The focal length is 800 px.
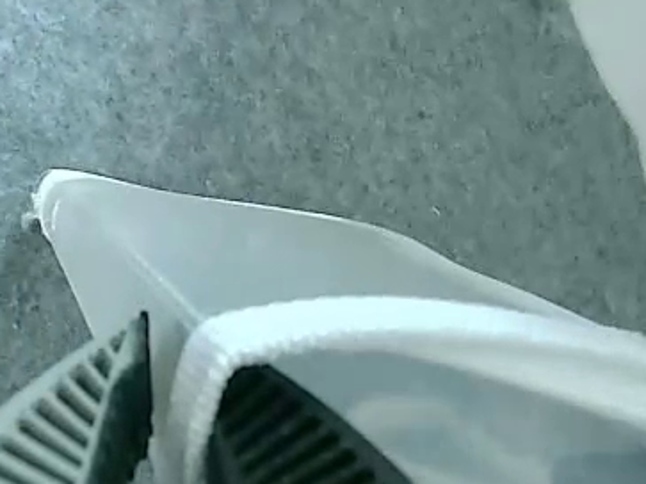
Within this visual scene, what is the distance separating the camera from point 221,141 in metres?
0.333

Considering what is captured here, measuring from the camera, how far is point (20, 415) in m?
0.104

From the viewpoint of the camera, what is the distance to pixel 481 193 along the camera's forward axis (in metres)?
0.399

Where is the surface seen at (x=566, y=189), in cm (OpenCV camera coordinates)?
(12.3, -2.6, 42.4)

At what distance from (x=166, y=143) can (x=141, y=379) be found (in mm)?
209

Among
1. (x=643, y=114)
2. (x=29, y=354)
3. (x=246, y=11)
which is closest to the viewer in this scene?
(x=29, y=354)

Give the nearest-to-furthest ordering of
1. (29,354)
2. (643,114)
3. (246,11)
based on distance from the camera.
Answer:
(29,354), (246,11), (643,114)

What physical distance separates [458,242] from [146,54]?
0.550ft

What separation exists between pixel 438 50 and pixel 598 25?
112mm

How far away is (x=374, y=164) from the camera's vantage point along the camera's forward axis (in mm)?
372

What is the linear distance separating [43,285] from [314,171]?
0.425 ft

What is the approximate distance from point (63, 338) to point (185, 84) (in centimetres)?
11.7

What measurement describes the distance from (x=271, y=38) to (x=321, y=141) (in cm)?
5.1

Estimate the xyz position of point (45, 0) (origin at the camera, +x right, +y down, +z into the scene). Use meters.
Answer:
(-0.108, -0.094, 0.305)

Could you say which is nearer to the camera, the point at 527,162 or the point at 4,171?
the point at 4,171

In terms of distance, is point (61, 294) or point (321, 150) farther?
point (321, 150)

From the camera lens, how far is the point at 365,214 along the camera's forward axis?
0.362 meters

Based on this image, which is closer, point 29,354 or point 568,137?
point 29,354

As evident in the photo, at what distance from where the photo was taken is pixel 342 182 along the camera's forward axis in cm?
36.1

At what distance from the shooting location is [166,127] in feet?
1.055

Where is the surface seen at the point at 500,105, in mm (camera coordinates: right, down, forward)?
(89, -68, 417)

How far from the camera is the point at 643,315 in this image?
16.89 inches

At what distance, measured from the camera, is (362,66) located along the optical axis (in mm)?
380
